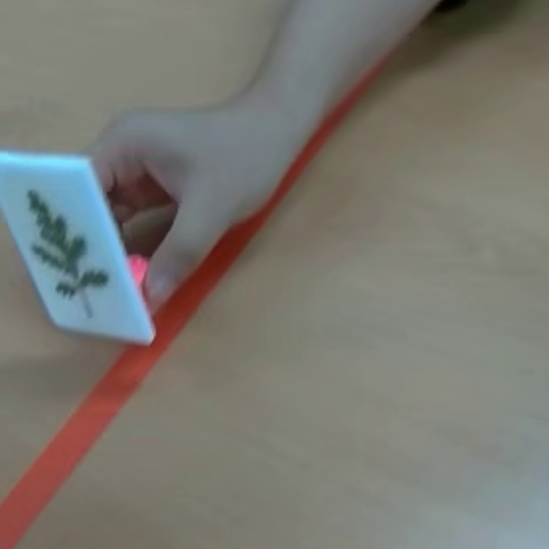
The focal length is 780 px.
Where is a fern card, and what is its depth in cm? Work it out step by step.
Location: (54, 204)
Edges: (30, 155), (114, 336)
Apparent span = √((114 − 30)² + (336 − 155)²) = 200 px
Real span ≈ 9.4 cm
Distance from the camera = focal length × real span / apparent span = 780 × 9.4 / 200 = 36.7 cm
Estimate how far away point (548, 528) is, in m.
0.344
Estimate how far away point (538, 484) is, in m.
0.355
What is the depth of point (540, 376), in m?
0.389
